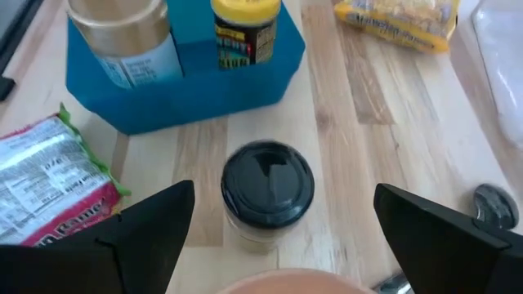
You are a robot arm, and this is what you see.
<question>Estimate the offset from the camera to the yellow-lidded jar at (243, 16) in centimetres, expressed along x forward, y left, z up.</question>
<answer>17.7, 1.2, 8.8</answer>
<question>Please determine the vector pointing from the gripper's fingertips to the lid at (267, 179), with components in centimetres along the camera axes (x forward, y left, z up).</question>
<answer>1.4, 0.8, 0.4</answer>
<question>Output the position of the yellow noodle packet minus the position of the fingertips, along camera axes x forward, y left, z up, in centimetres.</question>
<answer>18.0, -15.8, 15.6</answer>
